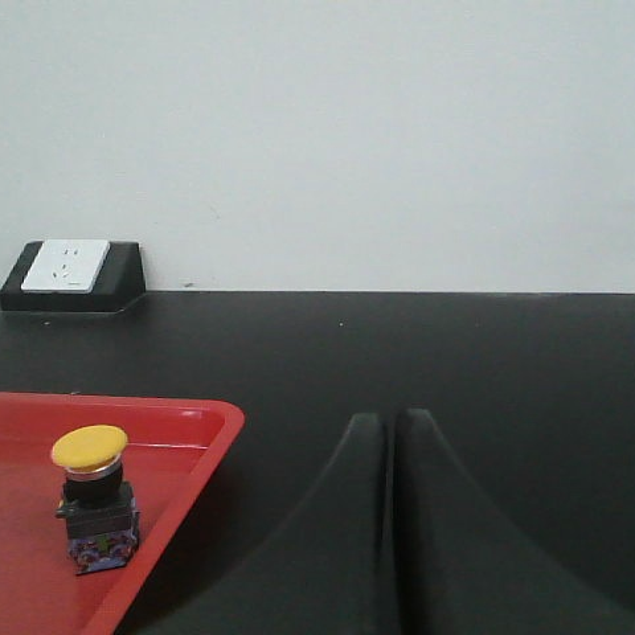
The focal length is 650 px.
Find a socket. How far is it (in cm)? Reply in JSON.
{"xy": [65, 267], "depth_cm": 83.6}
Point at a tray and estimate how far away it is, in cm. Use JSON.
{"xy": [24, 585], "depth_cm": 37.0}
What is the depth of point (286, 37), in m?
0.788
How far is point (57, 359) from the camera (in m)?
0.683
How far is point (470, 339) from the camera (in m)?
0.714
